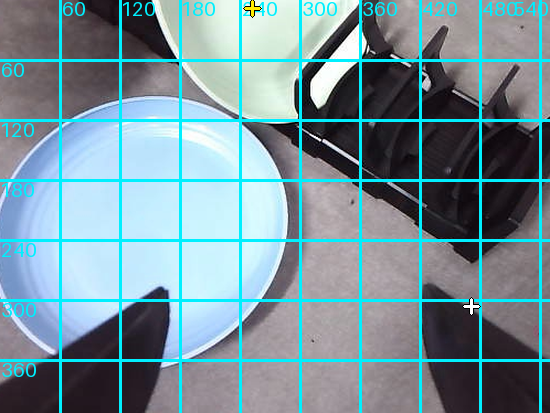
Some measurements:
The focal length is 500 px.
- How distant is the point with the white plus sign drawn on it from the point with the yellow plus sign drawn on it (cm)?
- 26.8 cm
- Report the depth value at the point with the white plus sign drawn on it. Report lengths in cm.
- 35.1 cm
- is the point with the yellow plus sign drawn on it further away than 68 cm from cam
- nope
